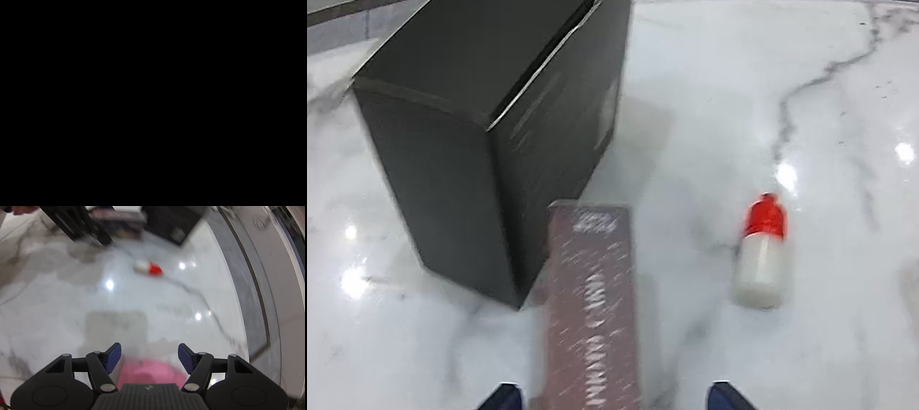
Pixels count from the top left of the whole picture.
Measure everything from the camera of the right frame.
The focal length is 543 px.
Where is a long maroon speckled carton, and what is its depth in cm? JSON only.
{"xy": [592, 363], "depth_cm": 13.5}
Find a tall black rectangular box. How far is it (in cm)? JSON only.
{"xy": [499, 108], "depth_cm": 11.7}
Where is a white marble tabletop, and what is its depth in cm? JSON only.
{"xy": [867, 130], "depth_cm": 26.9}
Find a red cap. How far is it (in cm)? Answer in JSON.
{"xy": [765, 218], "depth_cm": 21.2}
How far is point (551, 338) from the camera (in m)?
0.137
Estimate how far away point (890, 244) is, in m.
0.233
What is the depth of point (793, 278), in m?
0.218
